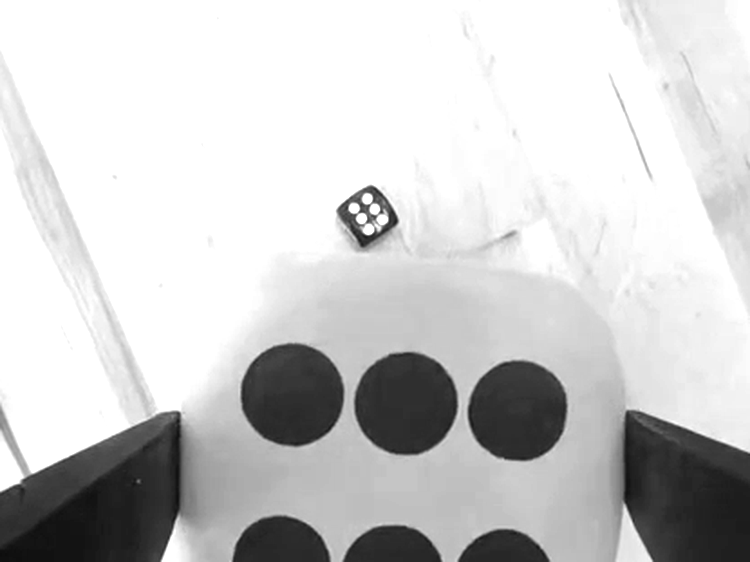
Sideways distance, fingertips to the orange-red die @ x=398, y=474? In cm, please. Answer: 0.2 cm to the left
